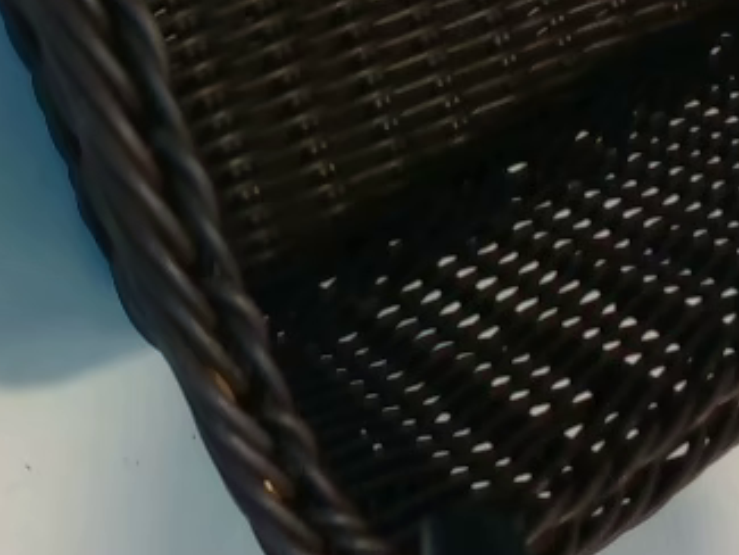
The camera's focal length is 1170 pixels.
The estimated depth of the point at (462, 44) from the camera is 22.3 centimetres.
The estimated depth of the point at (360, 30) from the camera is 21.0 centimetres.
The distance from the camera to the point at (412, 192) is 22.3 centimetres.
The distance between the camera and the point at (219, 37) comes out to 19.6 centimetres.
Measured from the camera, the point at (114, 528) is 21.5 centimetres away.
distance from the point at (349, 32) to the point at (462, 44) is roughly 2.5 centimetres
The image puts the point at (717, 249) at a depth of 21.3 centimetres.
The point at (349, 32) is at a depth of 20.9 centimetres.
